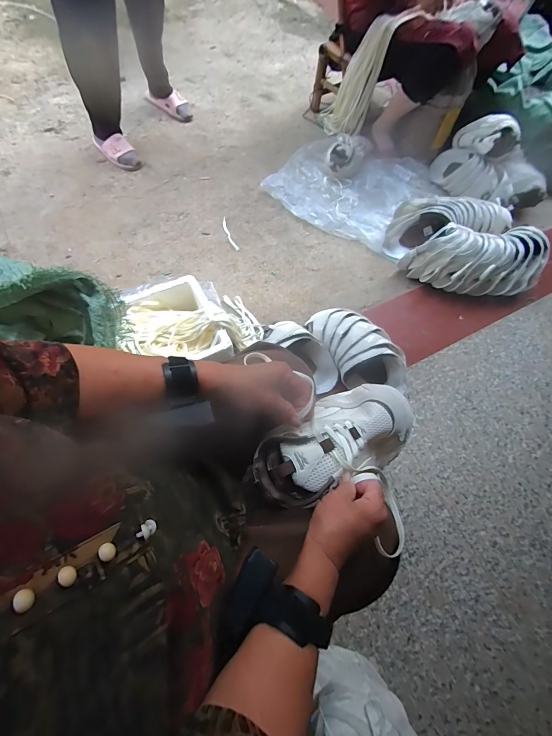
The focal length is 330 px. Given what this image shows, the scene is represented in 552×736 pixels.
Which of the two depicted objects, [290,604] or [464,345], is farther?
[464,345]

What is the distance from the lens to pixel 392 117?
1.345 m

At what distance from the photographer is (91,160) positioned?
1.344 m

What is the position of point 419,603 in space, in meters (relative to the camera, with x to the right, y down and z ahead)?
(0.336, 0.552, 0.775)

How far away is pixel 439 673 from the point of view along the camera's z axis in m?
0.735

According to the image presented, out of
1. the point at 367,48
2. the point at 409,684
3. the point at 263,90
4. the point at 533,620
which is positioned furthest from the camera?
the point at 263,90

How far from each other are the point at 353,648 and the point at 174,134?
74.16 inches

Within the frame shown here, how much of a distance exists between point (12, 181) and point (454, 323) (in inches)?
66.63

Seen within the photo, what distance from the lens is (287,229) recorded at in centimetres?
122.7

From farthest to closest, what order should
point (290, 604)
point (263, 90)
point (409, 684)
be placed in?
point (263, 90), point (409, 684), point (290, 604)

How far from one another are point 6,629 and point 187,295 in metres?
0.789

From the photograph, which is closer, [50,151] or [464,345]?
[464,345]

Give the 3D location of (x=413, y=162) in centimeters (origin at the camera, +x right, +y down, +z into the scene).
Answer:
(58.9, -87.9, 141.5)

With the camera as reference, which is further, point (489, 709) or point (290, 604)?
point (489, 709)

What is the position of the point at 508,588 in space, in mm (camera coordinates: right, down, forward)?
(572, 543, 814)

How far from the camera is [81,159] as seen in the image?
1350 millimetres

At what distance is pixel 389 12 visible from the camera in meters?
1.155

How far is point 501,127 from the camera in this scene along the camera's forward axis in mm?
1213

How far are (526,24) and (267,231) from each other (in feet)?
4.824

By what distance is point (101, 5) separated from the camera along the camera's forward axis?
98.9cm

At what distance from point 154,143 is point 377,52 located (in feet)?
3.115

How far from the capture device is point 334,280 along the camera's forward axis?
1.131 metres

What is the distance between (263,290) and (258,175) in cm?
58.7
